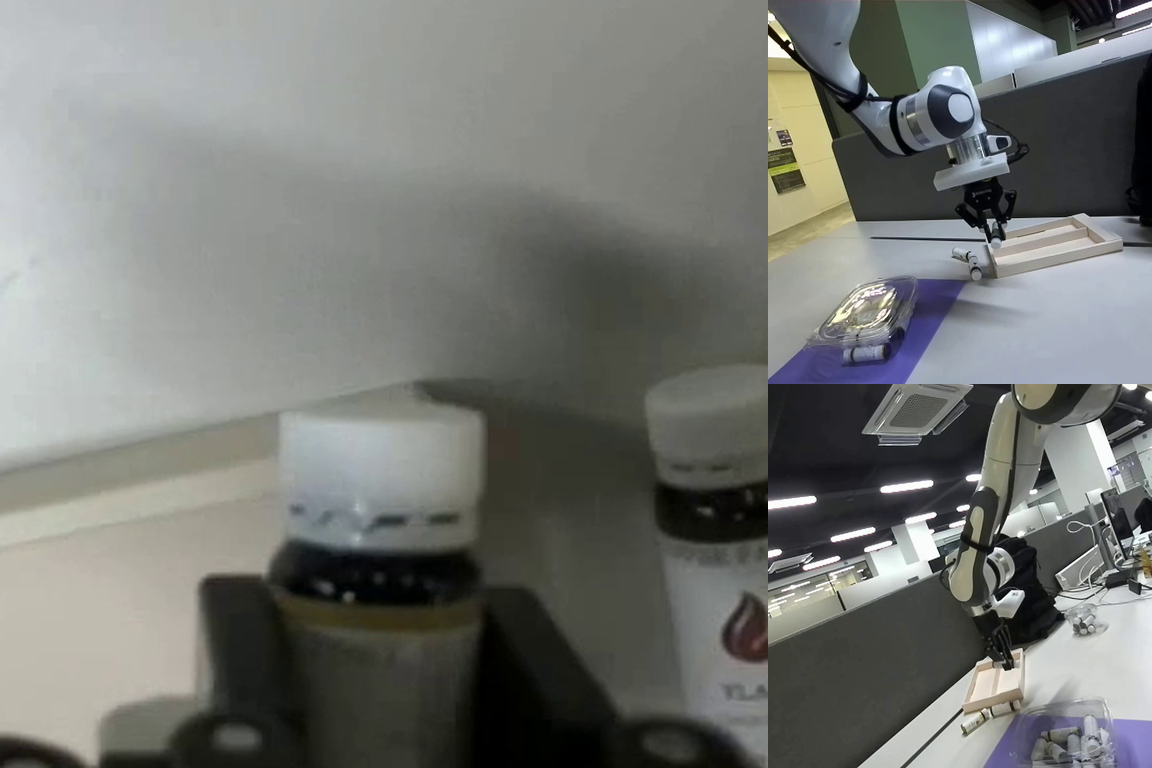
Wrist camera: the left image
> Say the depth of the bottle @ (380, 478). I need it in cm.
17
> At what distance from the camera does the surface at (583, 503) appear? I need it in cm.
27
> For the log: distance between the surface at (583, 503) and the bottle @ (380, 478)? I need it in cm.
10
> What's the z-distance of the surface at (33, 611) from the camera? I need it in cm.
26
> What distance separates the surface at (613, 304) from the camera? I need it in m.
0.26
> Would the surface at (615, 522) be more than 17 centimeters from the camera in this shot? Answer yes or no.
yes
